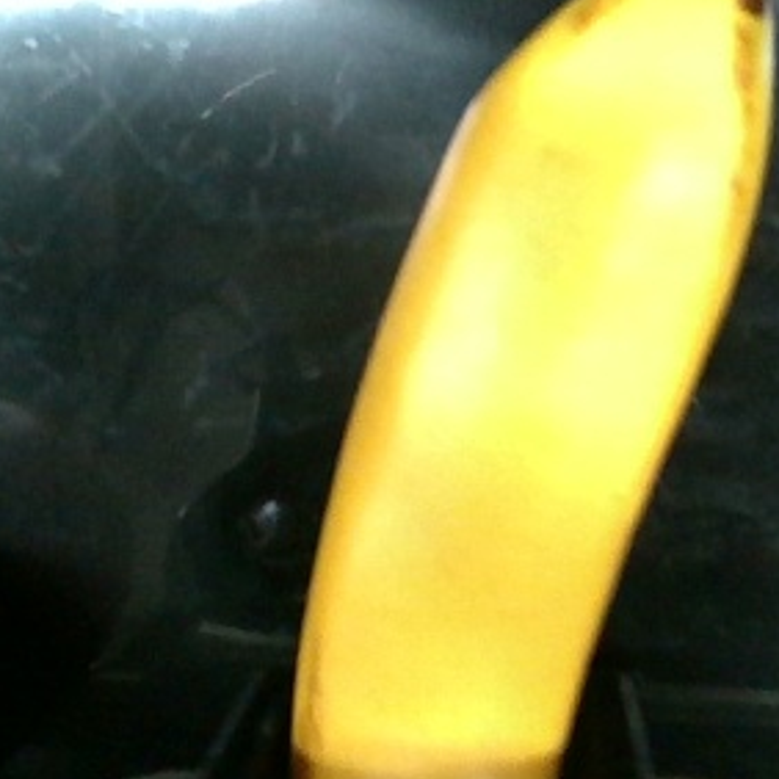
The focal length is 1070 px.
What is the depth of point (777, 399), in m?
0.149
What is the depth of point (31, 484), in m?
0.162
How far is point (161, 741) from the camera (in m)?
0.170
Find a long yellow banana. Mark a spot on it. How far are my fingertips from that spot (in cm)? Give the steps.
Where the fingertips would meet: pixel (439, 767), depth ~ 16.4 cm
Long yellow banana: pixel (562, 294), depth ~ 10.7 cm
Ahead = object depth - fingertip depth = 10.7 - 16.4 = -5.7 cm
Right of the fingertips ~ 1.6 cm
Down from the fingertips ~ -6.9 cm
Distance = sqrt(ahead**2 + right**2 + down**2) = sqrt((-5.7)**2 + 1.6**2 + (-6.9)**2) = 9.1 cm
